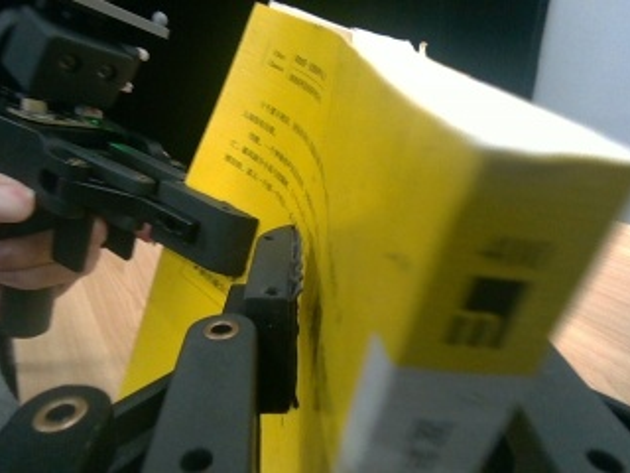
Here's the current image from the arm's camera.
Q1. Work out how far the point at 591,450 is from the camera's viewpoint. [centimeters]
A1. around 5.0cm

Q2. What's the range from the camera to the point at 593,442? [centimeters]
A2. around 5.1cm

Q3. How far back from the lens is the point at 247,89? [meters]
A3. around 0.152m

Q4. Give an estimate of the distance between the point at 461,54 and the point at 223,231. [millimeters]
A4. around 1691mm

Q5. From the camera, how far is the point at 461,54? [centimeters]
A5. around 158.9cm

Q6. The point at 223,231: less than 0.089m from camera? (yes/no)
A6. no

